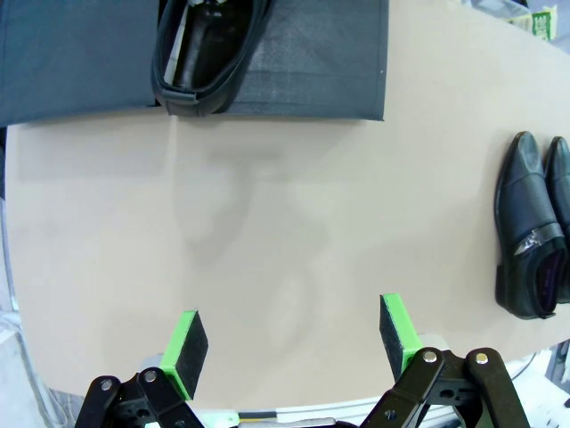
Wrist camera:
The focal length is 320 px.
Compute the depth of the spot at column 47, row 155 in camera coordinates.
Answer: Approximately 32.6 centimeters.
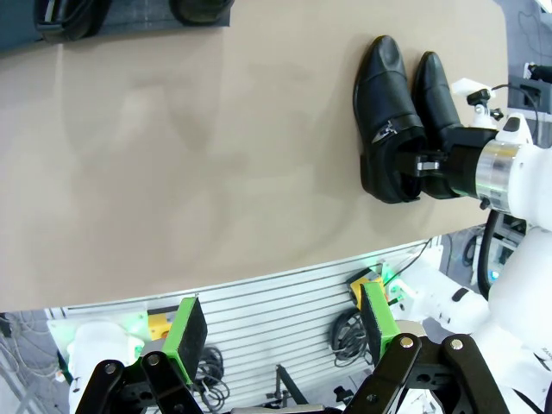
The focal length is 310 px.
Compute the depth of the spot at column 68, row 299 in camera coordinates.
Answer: Approximately 40.5 centimeters.
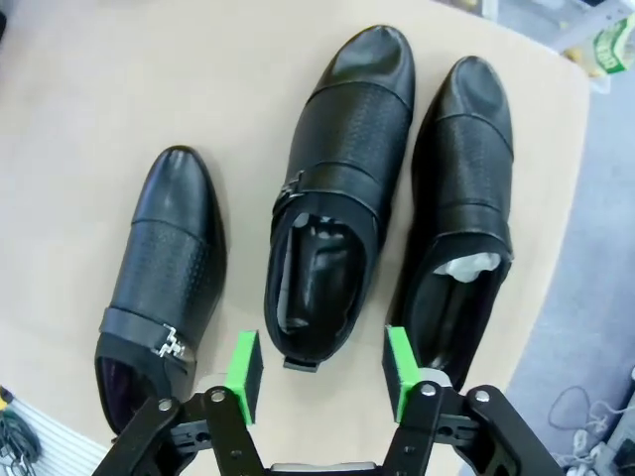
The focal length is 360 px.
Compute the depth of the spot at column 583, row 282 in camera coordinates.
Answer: Approximately 118.5 centimeters.
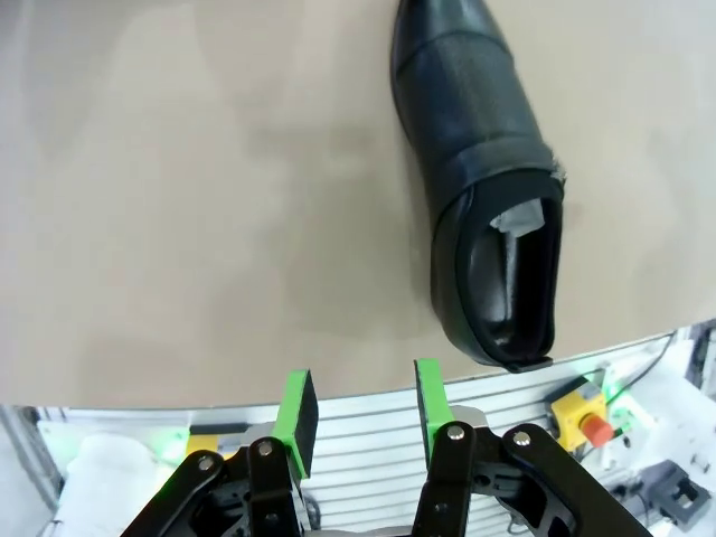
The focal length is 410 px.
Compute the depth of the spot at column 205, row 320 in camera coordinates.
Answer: Approximately 27.9 centimeters.
